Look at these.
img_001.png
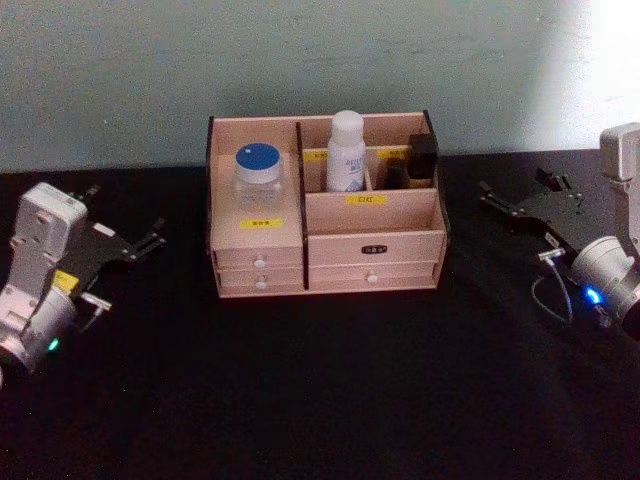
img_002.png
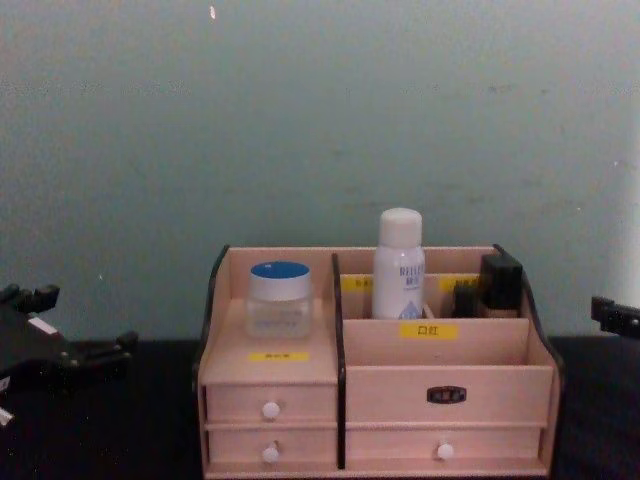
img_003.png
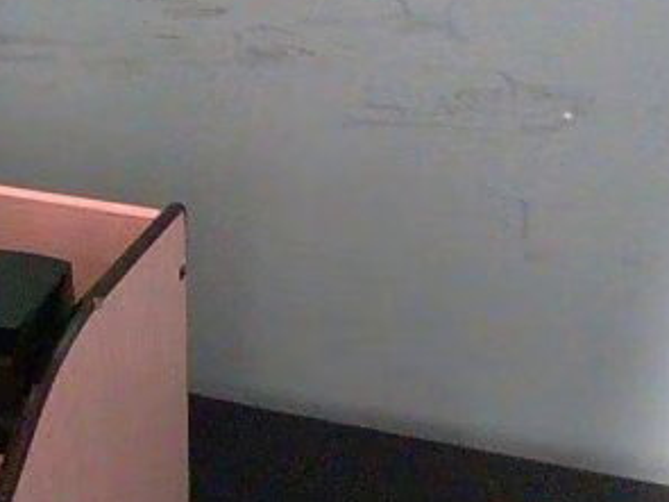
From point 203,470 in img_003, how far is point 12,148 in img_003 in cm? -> 17.2
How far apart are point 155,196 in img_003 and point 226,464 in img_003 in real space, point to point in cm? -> 12.4
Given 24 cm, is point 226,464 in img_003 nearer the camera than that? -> Nope.
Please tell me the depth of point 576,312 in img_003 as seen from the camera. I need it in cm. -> 38.8
